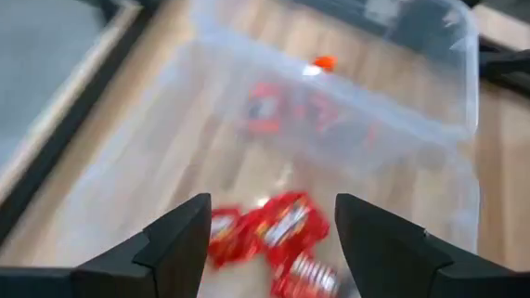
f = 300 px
(1) I'm trying to aim at the red packet @ column 305, row 286 — tell me the sideways and up/down shift. Use cm. Count right and down as positive.
Solution: [4.4, 16.9]
(2) How much further along its pointing direction must the tool tip go to reach the level of the red packet @ column 305, row 286 in cm?
Solution: 14.1
